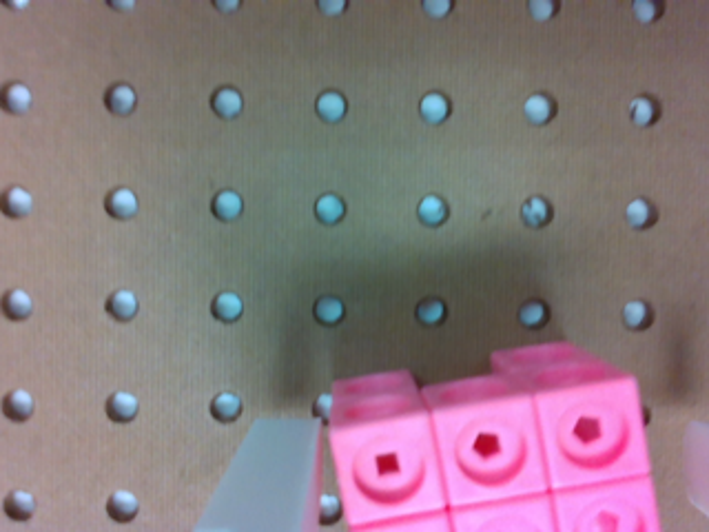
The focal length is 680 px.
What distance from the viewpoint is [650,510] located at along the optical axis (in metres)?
0.13

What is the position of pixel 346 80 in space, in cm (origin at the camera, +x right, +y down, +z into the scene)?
(-0.2, -4.5, 16.5)

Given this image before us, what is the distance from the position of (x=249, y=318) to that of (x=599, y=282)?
0.285 feet

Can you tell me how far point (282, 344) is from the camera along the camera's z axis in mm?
168

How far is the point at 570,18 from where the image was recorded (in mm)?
165

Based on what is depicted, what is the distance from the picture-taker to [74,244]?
0.17 meters

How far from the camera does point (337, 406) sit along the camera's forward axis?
14.5 cm

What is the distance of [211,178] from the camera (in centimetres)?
16.6

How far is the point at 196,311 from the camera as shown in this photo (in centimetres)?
16.7

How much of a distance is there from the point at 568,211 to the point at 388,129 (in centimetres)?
4.8

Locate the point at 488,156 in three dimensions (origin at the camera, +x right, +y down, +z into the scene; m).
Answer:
(0.032, -0.026, 0.166)

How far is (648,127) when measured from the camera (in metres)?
0.17

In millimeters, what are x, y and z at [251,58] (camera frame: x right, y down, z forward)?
(-25, -50, 164)

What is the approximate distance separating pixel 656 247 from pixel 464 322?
0.166 feet

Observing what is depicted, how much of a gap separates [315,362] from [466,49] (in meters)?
0.09

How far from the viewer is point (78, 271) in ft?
0.55

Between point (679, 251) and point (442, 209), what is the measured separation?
5.9 centimetres

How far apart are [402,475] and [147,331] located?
74 millimetres

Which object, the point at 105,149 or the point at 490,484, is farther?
the point at 105,149

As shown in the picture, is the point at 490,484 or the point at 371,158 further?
the point at 371,158
